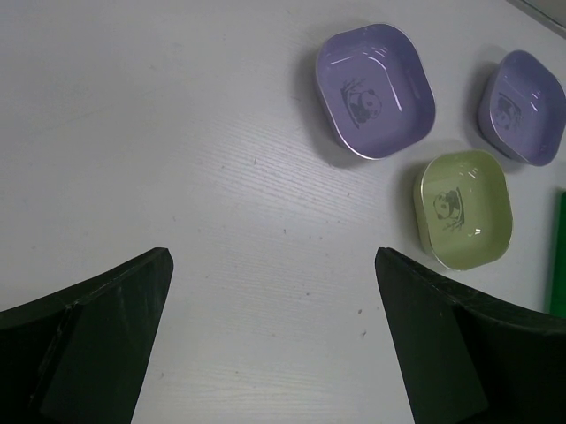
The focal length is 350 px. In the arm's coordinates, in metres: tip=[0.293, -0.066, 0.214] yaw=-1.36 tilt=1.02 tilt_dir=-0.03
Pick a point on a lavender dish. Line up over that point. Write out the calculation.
Lavender dish: pixel (374, 88)
Where the gripper would land: (206, 251)
Error right in the image ≈ 0.196 m
Error up in the image ≈ 0.192 m
Image right, in the arm's axes = (cos(yaw), sin(yaw)) = (cos(-1.36), sin(-1.36)) = (0.209, -0.978)
Image up, in the arm's axes = (-sin(yaw), cos(yaw)) = (0.978, 0.209)
Move = error right × image right + error up × image up = 0.196 × (0.209, -0.978) + 0.192 × (0.978, 0.209) = (0.229, -0.152) m
New position = tip + move = (0.293, -0.066) + (0.229, -0.152) = (0.522, -0.218) m
Length of the move = √(0.229² + (-0.152)²) = 0.275 m
Lined up before moving (within 0.02 m)? 0.275 ≥ 0.02, so no
